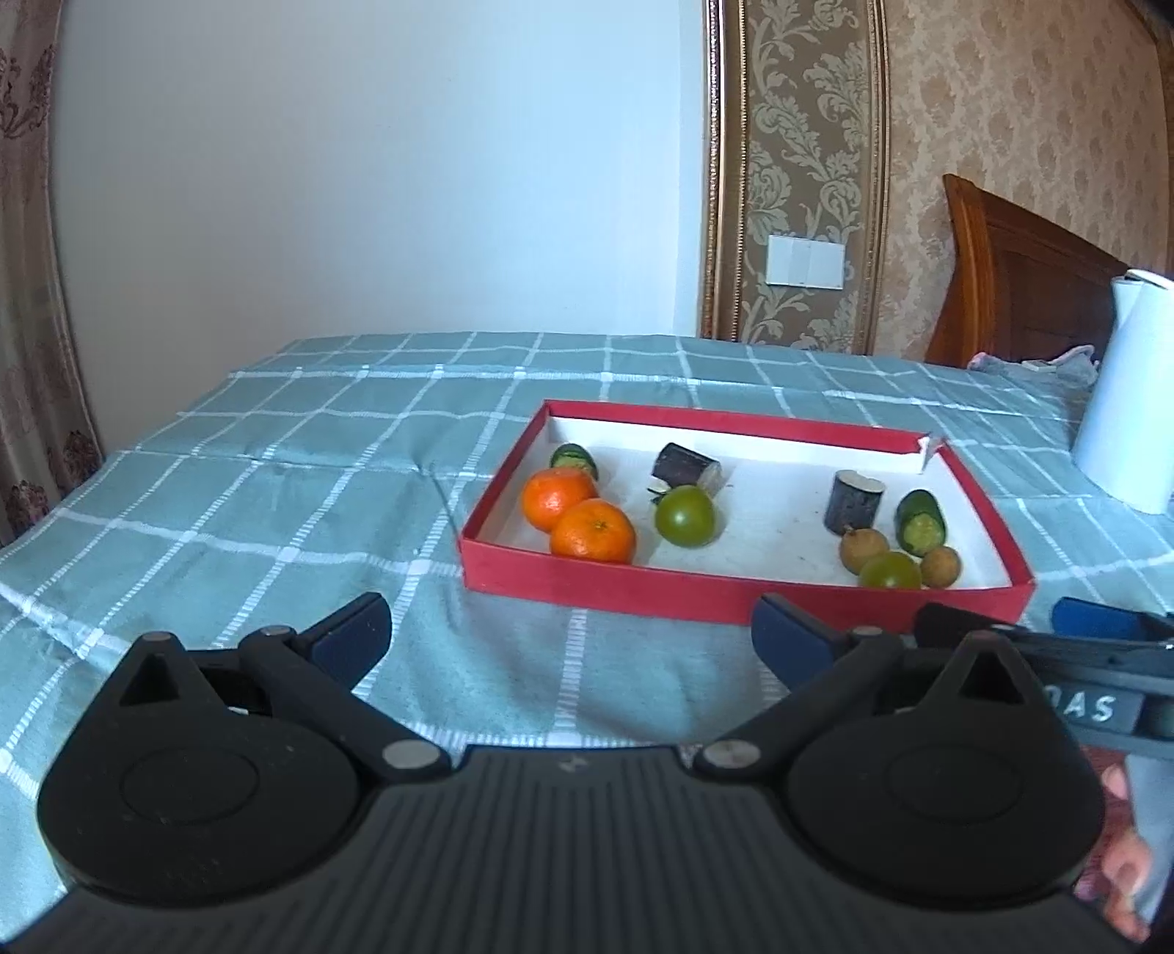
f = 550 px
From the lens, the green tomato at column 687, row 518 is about 289 mm away.
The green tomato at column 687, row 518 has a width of 34 mm.
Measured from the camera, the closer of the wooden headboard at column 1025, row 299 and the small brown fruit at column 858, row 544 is the small brown fruit.
